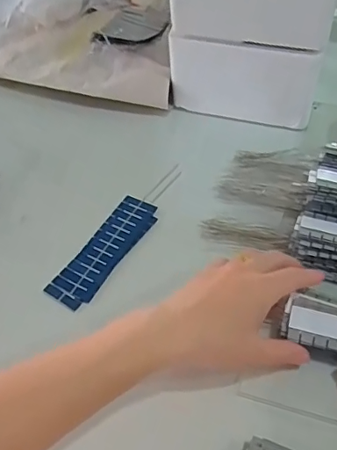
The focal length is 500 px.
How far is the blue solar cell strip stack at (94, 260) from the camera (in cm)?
48.7
